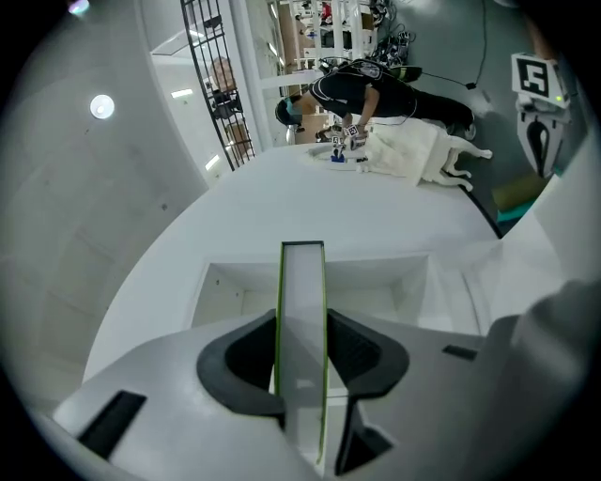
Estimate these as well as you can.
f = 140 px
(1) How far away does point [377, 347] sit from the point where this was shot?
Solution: That's 1.8 inches.
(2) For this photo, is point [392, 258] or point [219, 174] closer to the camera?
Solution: Closer: point [392, 258]
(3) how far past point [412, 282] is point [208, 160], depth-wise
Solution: Roughly 142.7 inches farther from the camera.
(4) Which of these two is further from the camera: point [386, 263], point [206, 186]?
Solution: It would be point [206, 186].
